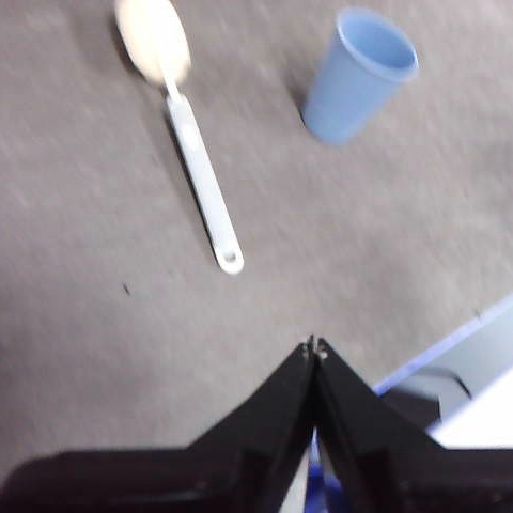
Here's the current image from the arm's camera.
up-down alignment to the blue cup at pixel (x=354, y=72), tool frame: 0.07 m up
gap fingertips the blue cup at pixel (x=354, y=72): 0.35 m
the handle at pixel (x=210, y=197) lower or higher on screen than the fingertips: Higher
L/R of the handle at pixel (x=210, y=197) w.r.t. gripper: Left
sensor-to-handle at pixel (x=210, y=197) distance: 0.38 m
